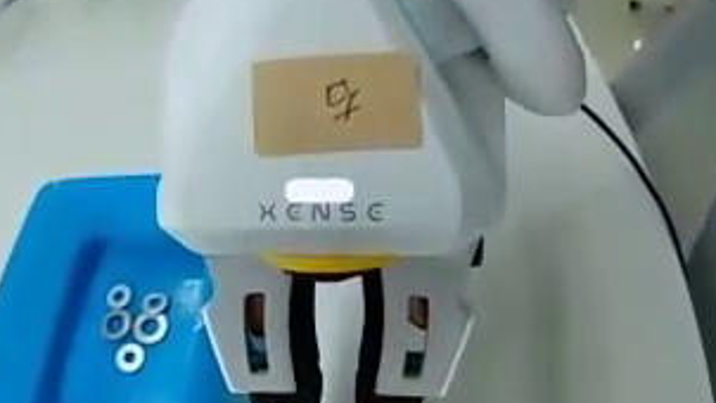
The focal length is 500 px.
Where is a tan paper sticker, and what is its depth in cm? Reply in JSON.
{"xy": [328, 103], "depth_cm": 7.2}
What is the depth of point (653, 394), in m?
0.22
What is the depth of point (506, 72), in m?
0.08
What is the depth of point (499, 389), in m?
0.23
